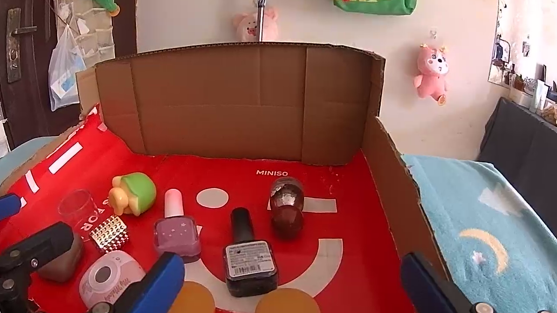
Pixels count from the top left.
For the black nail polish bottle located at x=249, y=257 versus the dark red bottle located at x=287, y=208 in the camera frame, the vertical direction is down.
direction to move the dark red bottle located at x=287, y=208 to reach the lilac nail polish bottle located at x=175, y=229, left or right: left
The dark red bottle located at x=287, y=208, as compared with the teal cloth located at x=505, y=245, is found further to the left in the image.
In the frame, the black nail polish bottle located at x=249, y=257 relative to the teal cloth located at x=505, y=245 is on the left.
